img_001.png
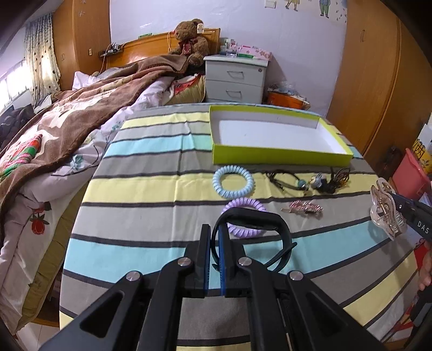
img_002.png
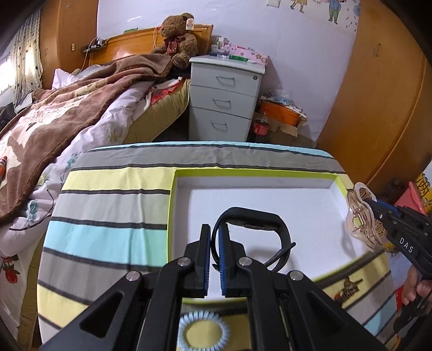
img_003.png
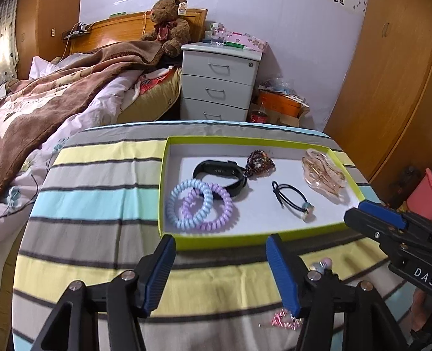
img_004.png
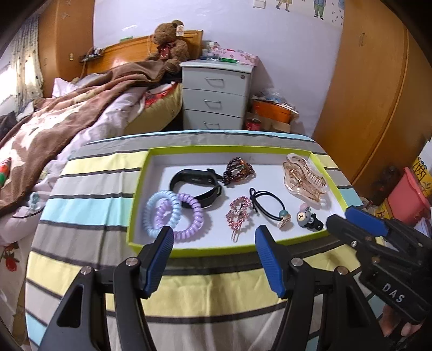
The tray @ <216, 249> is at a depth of 14.0 cm.
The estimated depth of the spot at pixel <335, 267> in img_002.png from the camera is 16.2 cm.
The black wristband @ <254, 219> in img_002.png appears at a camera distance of 12.1 cm.
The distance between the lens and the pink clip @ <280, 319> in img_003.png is 13.0 cm.
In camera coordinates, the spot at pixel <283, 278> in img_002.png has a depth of 6.7 cm.
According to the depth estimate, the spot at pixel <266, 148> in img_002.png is 30.6 cm from the camera.
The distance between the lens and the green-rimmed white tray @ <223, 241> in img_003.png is 16.3 cm.
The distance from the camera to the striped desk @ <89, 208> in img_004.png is 18.3 cm.
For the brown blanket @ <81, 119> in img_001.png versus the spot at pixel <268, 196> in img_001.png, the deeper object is the brown blanket @ <81, 119> in img_001.png.
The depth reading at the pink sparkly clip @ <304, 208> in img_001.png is 18.9 cm.
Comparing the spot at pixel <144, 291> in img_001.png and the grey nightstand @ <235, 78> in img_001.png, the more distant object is the grey nightstand @ <235, 78> in img_001.png.
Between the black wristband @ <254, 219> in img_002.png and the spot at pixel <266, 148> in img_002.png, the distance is 22.2 cm.
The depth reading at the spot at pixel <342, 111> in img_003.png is 100.3 cm.
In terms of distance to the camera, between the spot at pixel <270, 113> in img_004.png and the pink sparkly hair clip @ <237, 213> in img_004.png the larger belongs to the spot at pixel <270, 113> in img_004.png.
